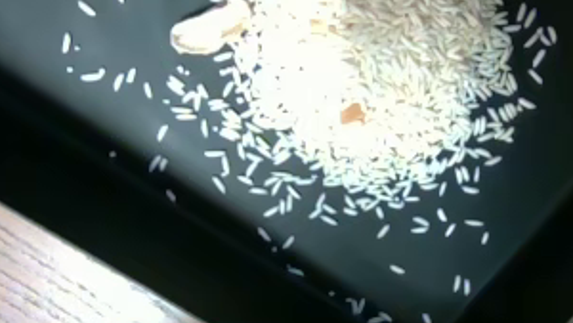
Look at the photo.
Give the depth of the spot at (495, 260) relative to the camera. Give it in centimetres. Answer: 23.5 cm
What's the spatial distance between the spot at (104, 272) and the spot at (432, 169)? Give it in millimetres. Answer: 129 mm
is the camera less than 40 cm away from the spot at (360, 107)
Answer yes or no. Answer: Yes
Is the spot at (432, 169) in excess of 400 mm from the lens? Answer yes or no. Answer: No
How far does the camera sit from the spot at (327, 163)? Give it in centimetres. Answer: 22.7 cm
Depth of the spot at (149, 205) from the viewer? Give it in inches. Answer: 9.2 in
